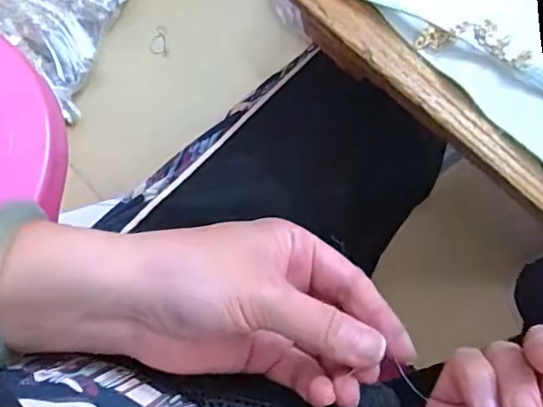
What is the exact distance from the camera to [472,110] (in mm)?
308

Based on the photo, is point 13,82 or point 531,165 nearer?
point 531,165

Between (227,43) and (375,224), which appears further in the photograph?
(227,43)

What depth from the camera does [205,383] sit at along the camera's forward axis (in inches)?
10.14

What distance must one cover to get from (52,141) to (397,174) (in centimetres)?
33.0

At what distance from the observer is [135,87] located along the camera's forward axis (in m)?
0.859

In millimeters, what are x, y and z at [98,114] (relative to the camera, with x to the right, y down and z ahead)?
(-266, -137, 847)

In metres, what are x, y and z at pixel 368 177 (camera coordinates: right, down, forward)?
(0.080, -0.021, 0.456)

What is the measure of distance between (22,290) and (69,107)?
62.1 centimetres

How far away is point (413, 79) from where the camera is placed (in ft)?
1.023

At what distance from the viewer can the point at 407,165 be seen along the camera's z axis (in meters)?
0.453

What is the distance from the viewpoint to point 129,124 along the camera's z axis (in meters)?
0.863

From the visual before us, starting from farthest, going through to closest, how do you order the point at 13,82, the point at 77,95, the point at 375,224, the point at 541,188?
1. the point at 77,95
2. the point at 13,82
3. the point at 375,224
4. the point at 541,188

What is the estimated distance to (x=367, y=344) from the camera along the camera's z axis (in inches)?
9.11

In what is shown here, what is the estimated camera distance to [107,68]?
85.7cm

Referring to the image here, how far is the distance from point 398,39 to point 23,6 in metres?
0.669

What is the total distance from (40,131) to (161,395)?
36.6cm

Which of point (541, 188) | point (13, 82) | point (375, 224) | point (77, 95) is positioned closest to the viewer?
point (541, 188)

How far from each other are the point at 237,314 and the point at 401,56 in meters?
0.182

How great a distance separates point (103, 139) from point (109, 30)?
17.0cm

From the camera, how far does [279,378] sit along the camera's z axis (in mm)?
259

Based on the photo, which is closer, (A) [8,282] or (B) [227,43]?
(A) [8,282]

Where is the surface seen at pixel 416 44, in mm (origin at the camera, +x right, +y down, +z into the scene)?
(83, -91, 315)
